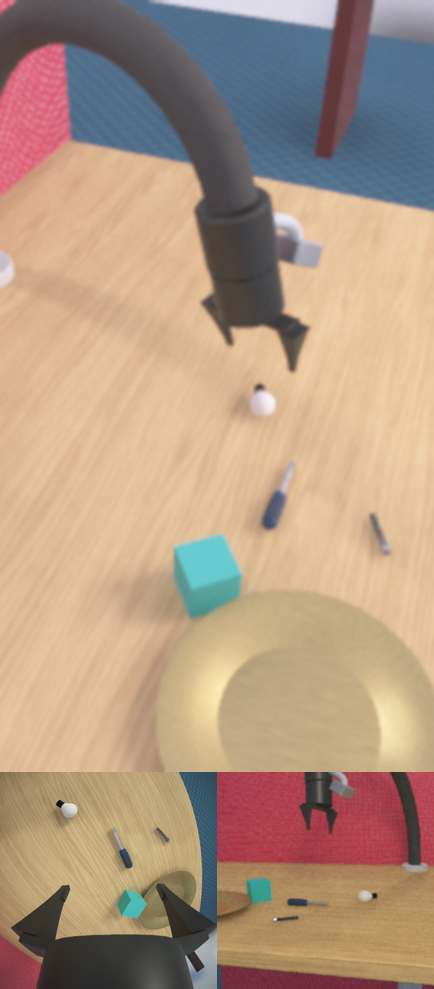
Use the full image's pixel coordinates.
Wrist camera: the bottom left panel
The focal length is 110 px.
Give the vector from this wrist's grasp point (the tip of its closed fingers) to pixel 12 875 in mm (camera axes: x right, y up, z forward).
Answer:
(-256, 20, 135)

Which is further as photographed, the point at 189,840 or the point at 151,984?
the point at 189,840

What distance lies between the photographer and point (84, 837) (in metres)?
0.224

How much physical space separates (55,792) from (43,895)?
0.249 m

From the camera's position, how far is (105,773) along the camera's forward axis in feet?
0.542

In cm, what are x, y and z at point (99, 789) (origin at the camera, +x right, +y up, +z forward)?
(-2.1, 18.5, 18.2)

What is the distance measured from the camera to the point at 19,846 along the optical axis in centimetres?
20.3

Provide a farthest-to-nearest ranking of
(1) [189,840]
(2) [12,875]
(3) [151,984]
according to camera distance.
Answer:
(1) [189,840] → (2) [12,875] → (3) [151,984]

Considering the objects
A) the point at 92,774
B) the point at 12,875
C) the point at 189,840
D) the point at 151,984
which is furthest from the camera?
the point at 189,840

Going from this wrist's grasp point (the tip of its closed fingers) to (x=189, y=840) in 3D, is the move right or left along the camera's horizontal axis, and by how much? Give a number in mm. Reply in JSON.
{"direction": "right", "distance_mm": 229}

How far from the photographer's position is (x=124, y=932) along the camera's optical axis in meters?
0.377

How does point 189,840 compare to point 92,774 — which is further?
point 189,840

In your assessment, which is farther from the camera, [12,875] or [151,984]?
[12,875]

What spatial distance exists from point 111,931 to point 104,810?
35.6 cm

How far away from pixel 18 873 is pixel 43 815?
15.6cm

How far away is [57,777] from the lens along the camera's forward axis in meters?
0.152

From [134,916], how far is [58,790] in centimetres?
34.0

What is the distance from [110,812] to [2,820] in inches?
10.25

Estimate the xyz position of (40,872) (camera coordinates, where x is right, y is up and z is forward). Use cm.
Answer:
(-16.3, 1.9, 23.9)

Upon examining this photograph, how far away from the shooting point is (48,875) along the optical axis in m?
0.246

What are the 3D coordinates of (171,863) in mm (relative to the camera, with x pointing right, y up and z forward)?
(176, 47, 282)

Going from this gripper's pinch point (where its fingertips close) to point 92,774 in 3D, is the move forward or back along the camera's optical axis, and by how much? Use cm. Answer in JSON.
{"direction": "forward", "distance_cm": 7.1}

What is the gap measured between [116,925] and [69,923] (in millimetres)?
152

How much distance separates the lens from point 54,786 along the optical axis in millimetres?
162

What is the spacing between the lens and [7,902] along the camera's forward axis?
10.07 inches

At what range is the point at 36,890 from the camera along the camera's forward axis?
0.844ft

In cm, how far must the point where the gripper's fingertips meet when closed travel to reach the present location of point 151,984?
7.8
